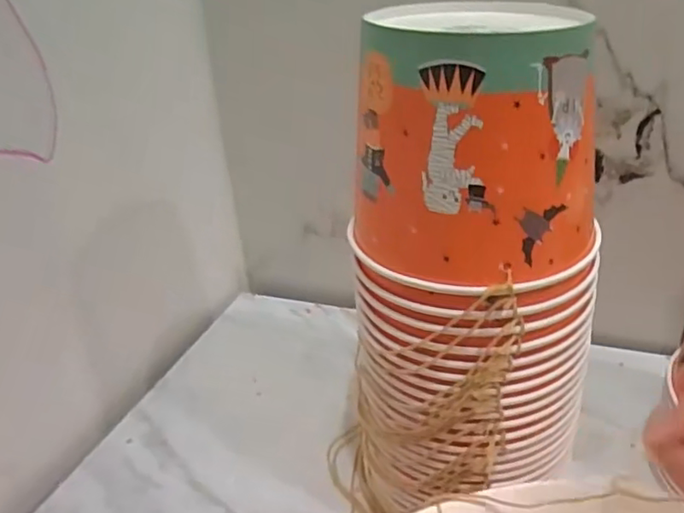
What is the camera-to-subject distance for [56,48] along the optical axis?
1.589 feet

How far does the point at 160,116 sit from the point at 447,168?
1.201 feet

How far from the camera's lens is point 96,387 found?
22.38 inches

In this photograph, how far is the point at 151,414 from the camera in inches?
23.28

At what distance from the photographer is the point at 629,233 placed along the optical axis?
1.835ft

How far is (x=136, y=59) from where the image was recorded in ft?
1.84

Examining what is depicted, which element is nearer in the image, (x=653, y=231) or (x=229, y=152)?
(x=653, y=231)

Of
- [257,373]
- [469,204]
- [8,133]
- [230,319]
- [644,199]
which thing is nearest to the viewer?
[469,204]

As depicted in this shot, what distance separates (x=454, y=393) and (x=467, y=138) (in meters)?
0.15

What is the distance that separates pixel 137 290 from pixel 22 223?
0.14m

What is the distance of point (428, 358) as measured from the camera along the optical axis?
36.0cm

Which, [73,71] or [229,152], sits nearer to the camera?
[73,71]

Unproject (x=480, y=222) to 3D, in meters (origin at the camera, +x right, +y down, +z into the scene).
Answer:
(0.074, -0.018, 0.315)

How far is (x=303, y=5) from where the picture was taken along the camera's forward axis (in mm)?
748

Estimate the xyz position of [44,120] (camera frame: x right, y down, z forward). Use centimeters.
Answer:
(-21.2, -10.0, 48.3)

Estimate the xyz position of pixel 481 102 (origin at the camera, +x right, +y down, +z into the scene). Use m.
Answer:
(0.069, -0.076, 0.291)

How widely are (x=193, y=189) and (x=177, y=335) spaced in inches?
5.93

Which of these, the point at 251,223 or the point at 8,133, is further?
the point at 251,223

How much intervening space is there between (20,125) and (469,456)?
1.252 ft

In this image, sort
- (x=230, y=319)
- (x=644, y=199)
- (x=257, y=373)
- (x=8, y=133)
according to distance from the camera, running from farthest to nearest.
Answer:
(x=230, y=319)
(x=257, y=373)
(x=644, y=199)
(x=8, y=133)

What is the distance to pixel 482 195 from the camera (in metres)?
0.31

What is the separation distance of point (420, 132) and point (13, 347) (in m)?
0.34

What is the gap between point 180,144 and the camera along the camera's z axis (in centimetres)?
62.0
